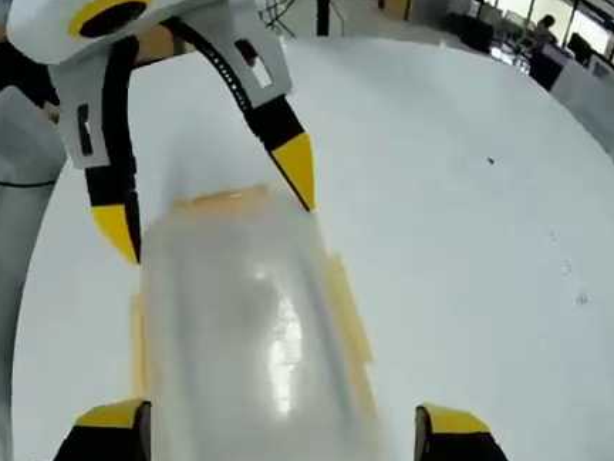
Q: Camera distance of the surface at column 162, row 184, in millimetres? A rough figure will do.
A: 297 mm.
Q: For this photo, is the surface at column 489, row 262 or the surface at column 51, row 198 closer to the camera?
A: The surface at column 489, row 262.
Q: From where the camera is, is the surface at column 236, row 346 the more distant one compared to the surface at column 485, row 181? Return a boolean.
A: False
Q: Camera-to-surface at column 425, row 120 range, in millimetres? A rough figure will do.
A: 390 mm.
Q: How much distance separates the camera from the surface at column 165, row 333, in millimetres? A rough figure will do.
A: 199 mm.
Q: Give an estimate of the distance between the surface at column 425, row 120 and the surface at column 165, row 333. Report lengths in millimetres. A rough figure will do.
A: 412 mm.
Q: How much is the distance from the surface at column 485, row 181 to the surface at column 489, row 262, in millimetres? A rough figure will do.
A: 123 mm.
